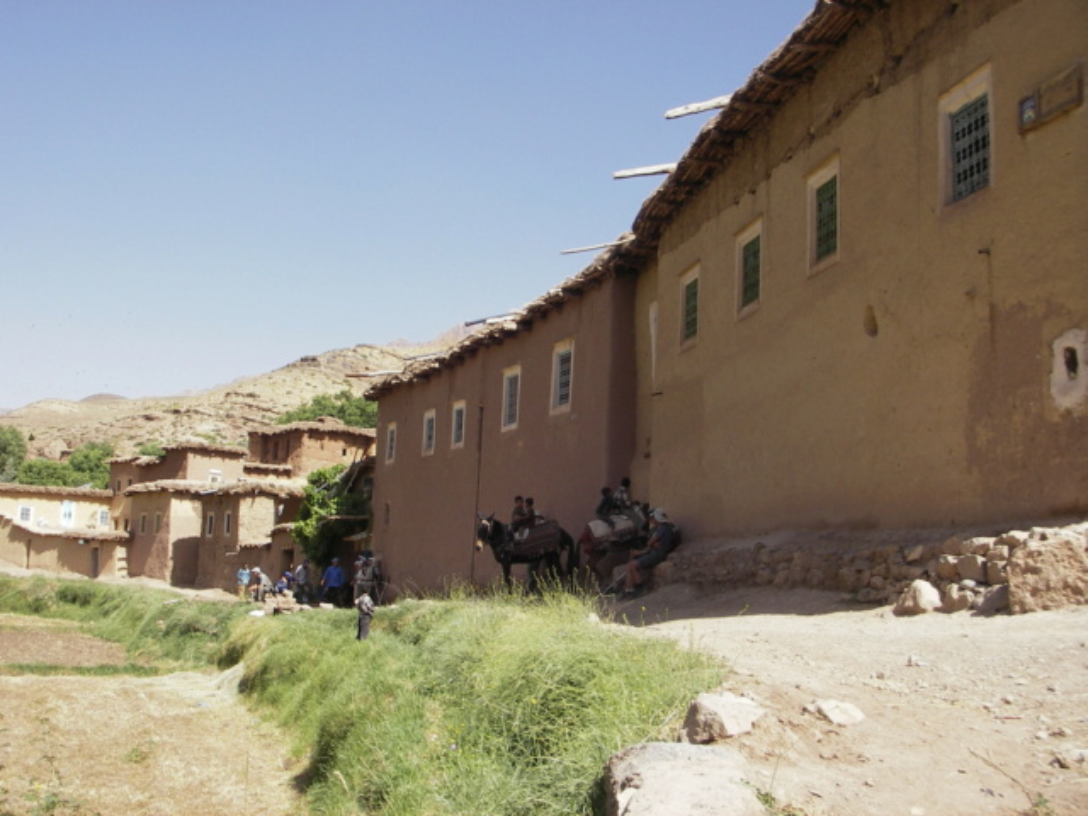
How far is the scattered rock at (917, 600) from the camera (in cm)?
825.8
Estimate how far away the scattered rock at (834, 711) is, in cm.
571.1
